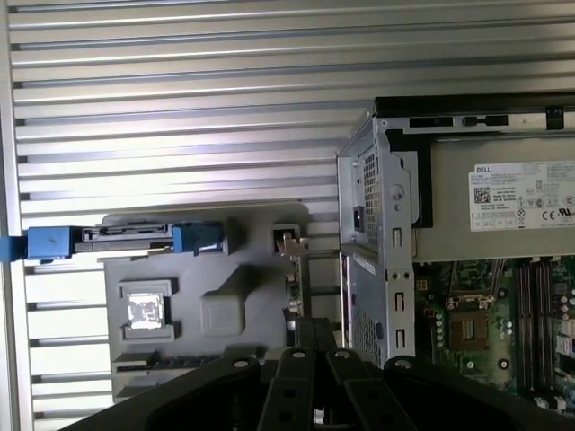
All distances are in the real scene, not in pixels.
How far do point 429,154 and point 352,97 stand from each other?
0.626 feet

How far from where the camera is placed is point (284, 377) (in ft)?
0.319

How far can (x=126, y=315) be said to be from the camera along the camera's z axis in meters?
0.369

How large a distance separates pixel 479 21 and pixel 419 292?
296 mm

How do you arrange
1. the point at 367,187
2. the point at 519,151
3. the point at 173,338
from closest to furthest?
the point at 519,151
the point at 367,187
the point at 173,338

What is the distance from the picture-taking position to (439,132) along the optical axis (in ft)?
0.698

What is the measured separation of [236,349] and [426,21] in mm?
403

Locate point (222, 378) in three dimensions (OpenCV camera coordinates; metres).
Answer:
(-0.018, 0.044, 0.098)

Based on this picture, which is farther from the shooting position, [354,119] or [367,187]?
[354,119]

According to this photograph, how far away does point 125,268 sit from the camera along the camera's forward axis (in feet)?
1.215

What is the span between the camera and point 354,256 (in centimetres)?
29.9

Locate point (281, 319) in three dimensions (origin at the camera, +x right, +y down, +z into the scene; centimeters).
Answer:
(-0.7, 10.4, 37.3)

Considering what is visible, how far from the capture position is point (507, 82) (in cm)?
37.8

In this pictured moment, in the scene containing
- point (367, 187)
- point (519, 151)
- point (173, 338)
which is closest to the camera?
point (519, 151)

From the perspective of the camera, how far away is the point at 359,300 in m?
0.282

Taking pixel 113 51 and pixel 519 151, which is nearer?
pixel 519 151

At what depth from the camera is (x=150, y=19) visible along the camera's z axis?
37.5 cm

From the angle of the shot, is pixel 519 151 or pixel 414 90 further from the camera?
pixel 414 90

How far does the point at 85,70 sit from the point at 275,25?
0.208m

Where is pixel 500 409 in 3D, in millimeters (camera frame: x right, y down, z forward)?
(50, 45, 83)

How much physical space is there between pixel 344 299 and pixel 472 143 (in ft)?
0.639

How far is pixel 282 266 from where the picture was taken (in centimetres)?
37.3

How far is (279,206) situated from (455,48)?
0.831 feet
